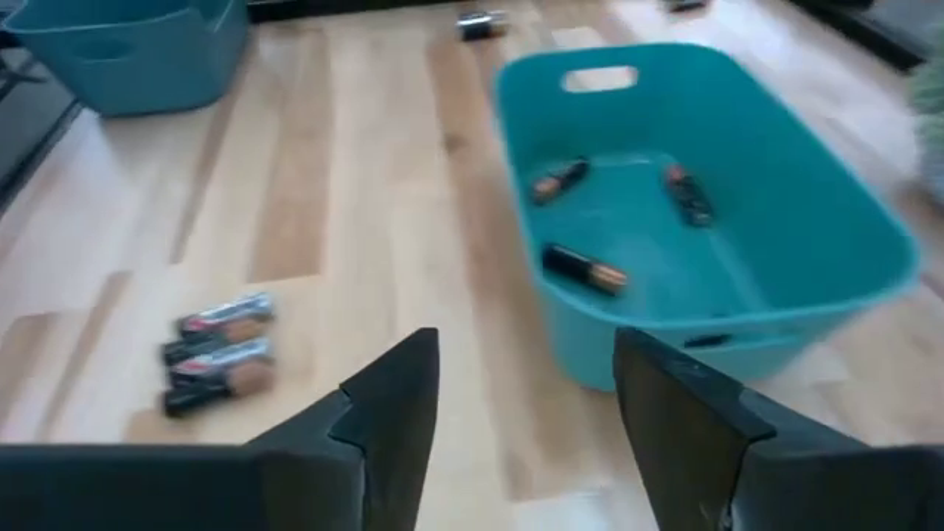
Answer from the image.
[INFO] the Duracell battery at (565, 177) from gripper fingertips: 22.9 centimeters
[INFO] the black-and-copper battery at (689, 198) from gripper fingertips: 23.7 centimeters
